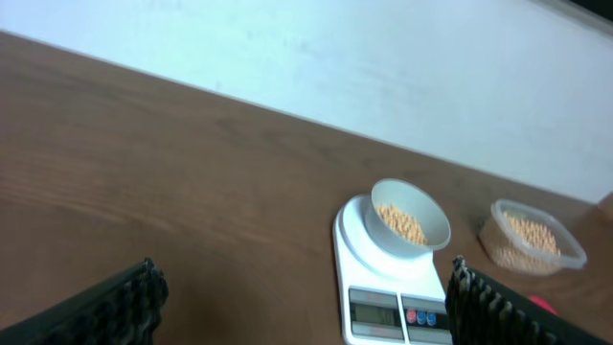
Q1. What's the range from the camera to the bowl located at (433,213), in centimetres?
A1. 44.7 centimetres.

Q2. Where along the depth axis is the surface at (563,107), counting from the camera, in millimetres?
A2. 712 millimetres.

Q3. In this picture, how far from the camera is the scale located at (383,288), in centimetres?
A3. 38.4 centimetres.

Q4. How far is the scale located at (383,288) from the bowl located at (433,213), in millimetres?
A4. 137 millimetres.

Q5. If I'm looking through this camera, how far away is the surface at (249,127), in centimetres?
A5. 57.1 centimetres.

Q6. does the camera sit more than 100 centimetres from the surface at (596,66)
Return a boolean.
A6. False

